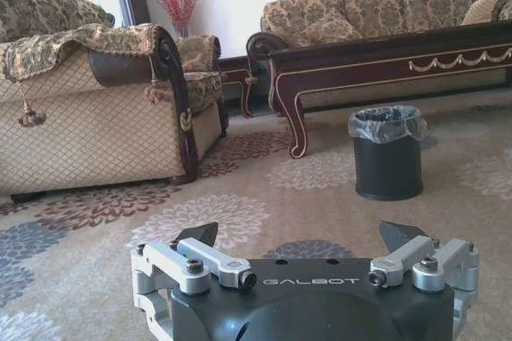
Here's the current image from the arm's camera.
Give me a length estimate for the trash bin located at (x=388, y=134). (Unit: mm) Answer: 312 millimeters
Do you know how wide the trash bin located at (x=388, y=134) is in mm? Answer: 200 millimeters
